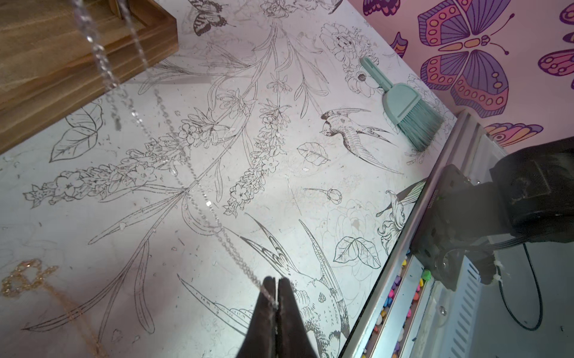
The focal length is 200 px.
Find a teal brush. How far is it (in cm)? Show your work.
Pixel: (409, 112)
Opposite edges: (364, 57), (432, 138)
Size in the image = √((432 − 364)² + (138 − 57)²) = 106 px
Physical size ≈ 19.4 cm
Distance = focal length × physical size ÷ size in the image = 200 × 19.4 ÷ 106 = 36.6 cm
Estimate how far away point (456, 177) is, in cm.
34.5
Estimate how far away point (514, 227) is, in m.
0.221
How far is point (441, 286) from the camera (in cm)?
25.8
